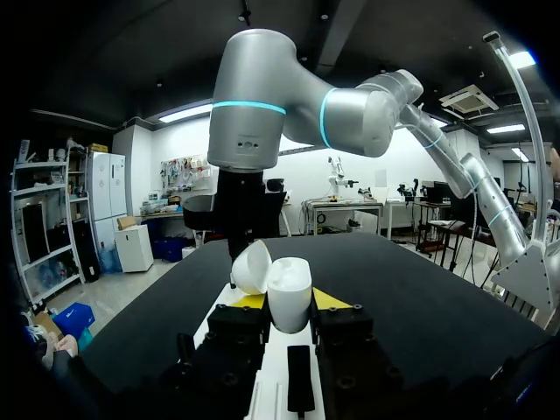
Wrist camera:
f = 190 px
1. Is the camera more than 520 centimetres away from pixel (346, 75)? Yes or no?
no
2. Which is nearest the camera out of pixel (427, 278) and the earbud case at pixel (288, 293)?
the earbud case at pixel (288, 293)
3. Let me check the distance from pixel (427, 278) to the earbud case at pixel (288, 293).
38 centimetres
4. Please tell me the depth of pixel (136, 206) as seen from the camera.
249 centimetres
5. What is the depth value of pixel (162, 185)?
296 centimetres
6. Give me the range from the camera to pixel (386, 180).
260 centimetres
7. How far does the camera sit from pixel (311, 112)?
21 centimetres
